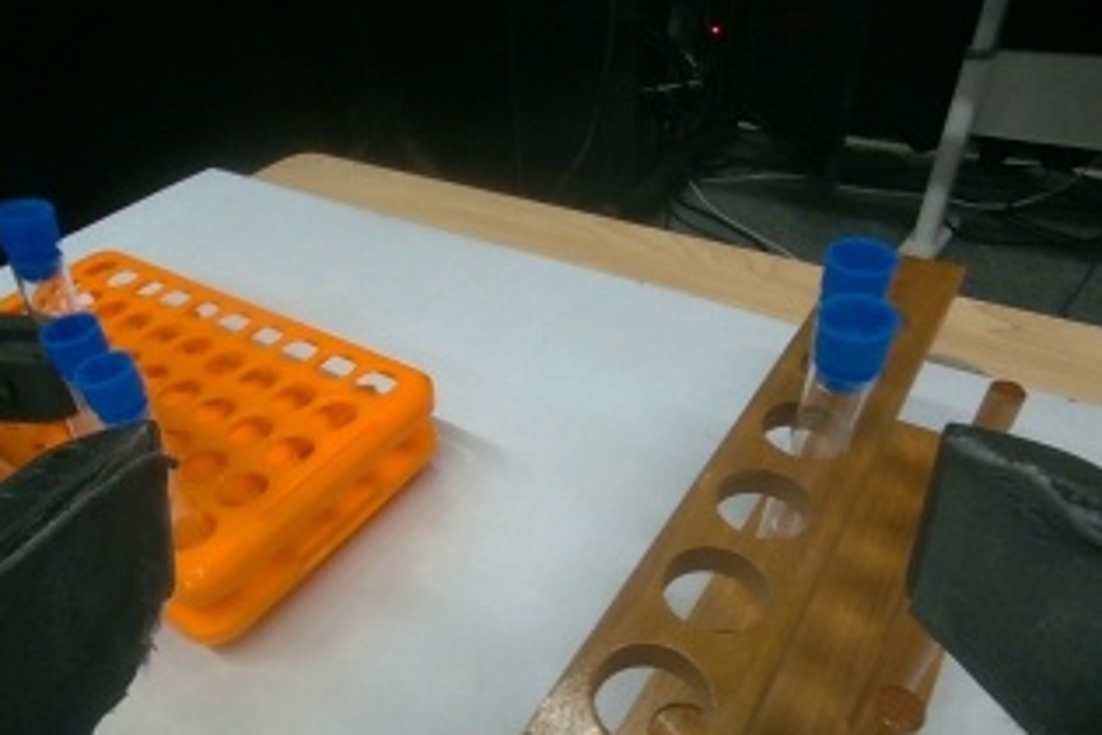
Query: Which side of the frame should the arm head for if it wants to avoid the blue-capped test tube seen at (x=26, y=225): left or right?
(1) right (2) left
Result: 1
Query: Was the camera aimed too far left to have the blue-capped test tube centred?
(1) no (2) yes
Result: 1
